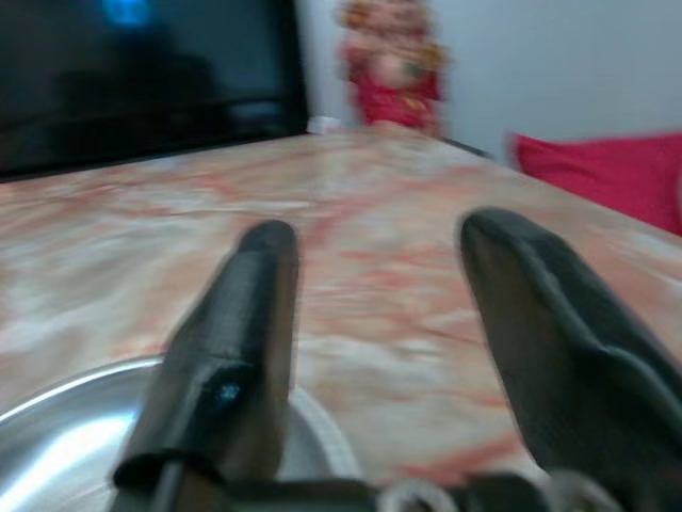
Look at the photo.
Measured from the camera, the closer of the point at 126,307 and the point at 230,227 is the point at 126,307.
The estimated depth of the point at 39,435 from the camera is 7.4 inches.
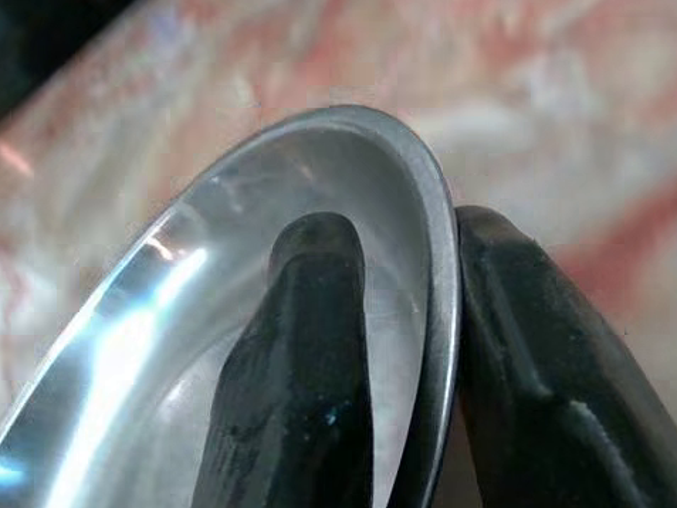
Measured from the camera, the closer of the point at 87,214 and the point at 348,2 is the point at 348,2.
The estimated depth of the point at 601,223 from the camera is 5.6 inches.
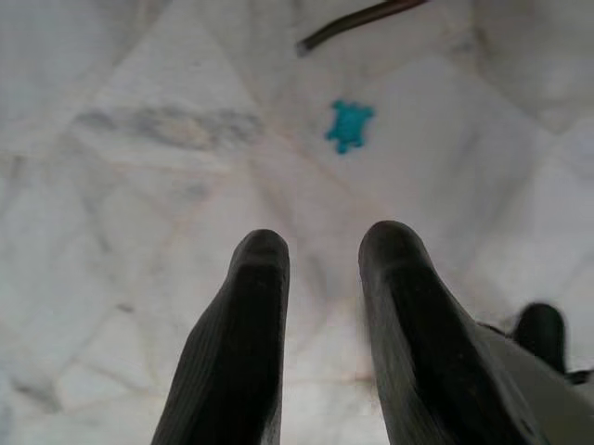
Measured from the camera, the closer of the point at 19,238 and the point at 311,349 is the point at 311,349.
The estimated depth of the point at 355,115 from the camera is 24.7 inches.
